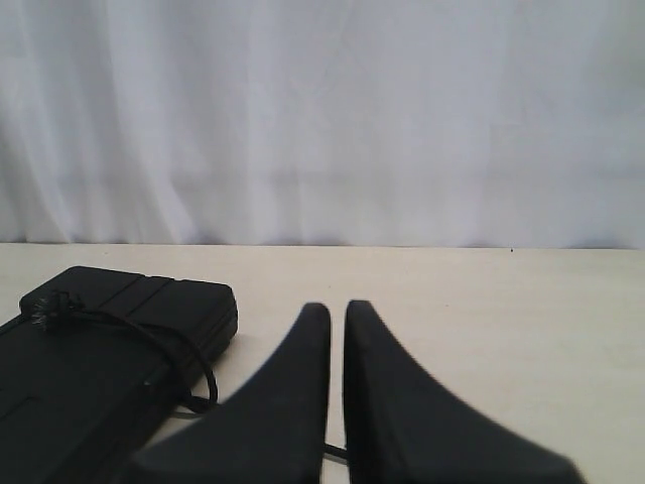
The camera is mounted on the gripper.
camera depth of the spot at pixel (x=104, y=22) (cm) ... 64
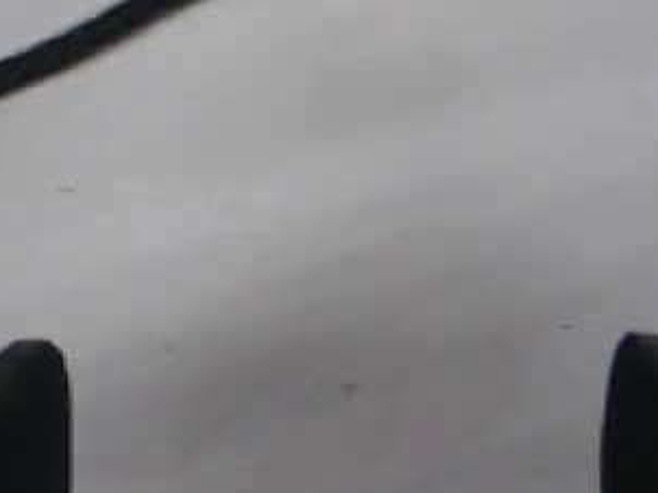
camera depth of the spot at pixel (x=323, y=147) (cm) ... 21
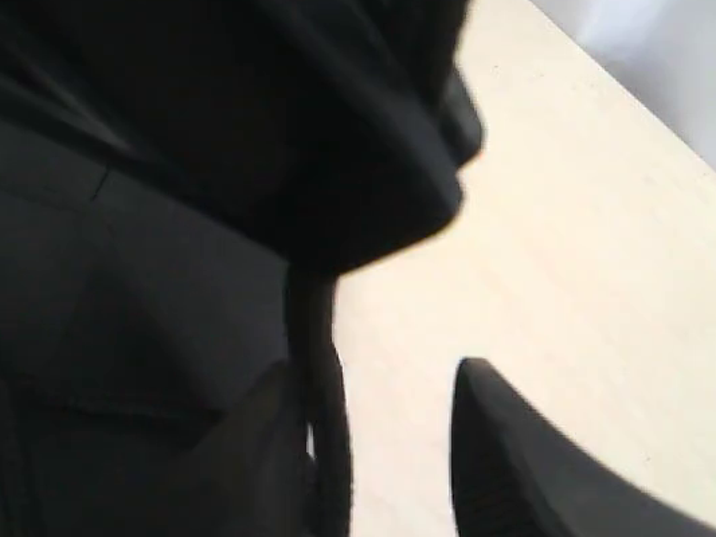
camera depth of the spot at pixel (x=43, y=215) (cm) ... 18
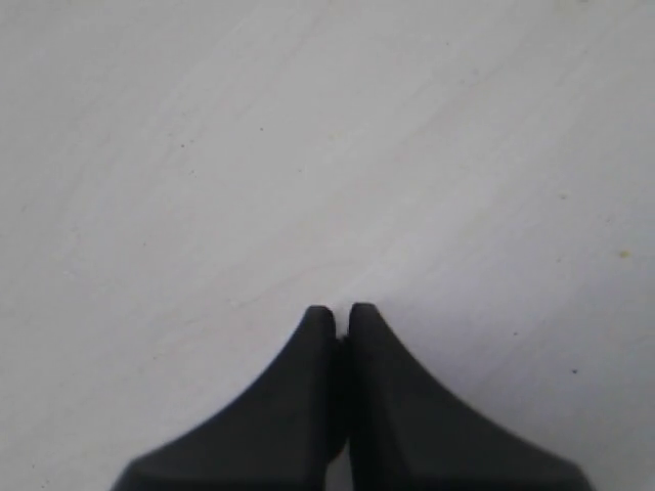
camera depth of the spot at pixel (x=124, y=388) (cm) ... 13
